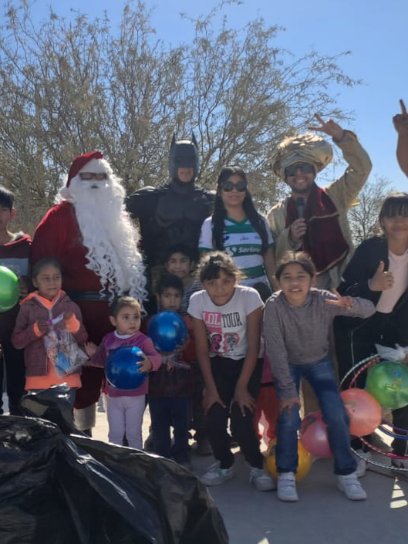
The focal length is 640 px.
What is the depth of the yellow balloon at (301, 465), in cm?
427.7
